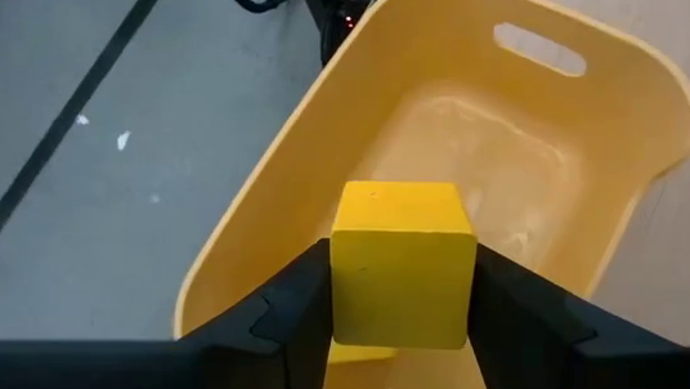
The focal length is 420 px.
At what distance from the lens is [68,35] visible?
1341 millimetres

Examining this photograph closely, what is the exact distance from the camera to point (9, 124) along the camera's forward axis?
51.63 inches

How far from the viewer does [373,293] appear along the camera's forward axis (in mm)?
85

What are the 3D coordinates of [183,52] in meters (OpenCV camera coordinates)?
(-0.470, -0.415, 1.226)

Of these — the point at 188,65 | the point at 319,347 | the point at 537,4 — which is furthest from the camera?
the point at 188,65

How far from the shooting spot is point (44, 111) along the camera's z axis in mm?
1293

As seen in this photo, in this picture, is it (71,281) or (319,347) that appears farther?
(71,281)

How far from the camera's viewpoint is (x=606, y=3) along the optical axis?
177 millimetres

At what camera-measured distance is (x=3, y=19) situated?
142.2 cm

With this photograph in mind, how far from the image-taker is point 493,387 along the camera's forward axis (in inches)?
3.28

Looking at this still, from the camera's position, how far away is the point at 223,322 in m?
0.066

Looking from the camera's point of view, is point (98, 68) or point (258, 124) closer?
point (258, 124)

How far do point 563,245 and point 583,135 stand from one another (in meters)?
0.041

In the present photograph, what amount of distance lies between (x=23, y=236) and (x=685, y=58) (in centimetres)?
147.9

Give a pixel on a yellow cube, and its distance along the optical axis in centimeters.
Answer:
(403, 264), 8.2 centimeters

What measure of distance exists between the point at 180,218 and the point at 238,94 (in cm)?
36.5

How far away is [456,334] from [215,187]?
1.076 meters

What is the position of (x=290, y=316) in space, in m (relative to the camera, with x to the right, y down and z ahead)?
(-0.009, 0.019, 0.067)
